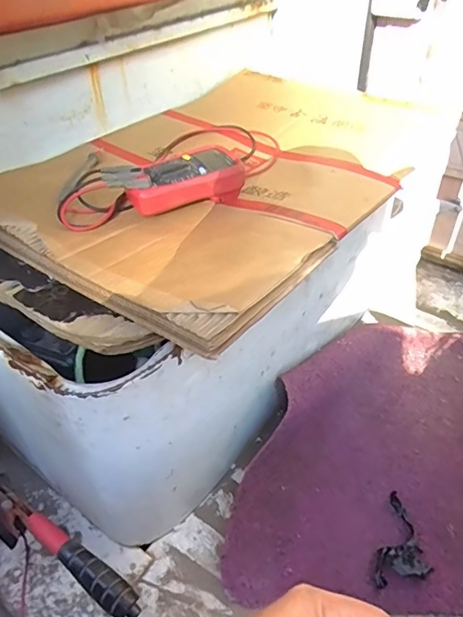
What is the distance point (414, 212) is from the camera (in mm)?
922

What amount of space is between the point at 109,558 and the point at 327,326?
0.41 meters

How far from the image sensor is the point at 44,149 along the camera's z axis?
637mm

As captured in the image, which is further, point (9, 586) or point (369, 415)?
point (369, 415)

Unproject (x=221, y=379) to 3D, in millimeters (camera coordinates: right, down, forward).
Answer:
(-10, 73, 491)

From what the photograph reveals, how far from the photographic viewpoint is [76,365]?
468mm

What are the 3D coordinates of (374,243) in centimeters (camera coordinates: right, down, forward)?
(27.9, -12.7, 93.8)

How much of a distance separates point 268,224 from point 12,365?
0.28m

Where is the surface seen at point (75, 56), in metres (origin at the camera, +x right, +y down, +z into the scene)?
(-0.197, -0.318, 0.605)

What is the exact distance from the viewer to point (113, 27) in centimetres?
63.6

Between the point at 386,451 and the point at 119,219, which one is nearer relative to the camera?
the point at 119,219

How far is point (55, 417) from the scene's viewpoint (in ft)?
1.37

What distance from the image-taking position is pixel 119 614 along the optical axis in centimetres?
45.8

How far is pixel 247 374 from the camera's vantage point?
21.19 inches

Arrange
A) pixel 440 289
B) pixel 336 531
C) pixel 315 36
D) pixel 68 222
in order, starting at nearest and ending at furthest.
pixel 68 222 → pixel 336 531 → pixel 440 289 → pixel 315 36

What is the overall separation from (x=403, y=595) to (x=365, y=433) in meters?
0.20

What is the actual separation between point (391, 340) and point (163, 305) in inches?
19.13

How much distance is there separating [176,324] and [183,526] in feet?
1.02

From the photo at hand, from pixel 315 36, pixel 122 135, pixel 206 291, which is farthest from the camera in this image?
pixel 315 36

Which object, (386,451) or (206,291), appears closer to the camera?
(206,291)

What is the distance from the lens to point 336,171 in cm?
61.8

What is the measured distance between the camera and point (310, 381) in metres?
0.59

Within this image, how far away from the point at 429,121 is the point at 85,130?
0.57 meters
